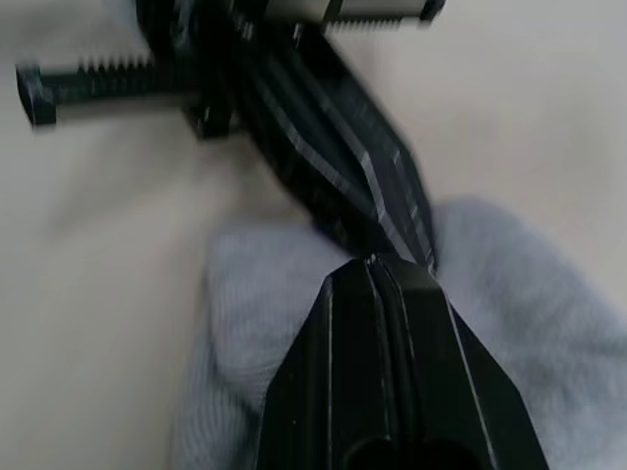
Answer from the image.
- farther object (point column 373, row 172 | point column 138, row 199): Point column 138, row 199.
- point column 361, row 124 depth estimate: 4.8 inches.
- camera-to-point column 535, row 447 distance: 2.2 inches.
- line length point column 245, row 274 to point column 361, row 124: 1.7 inches.
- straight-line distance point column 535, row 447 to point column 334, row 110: 3.5 inches.
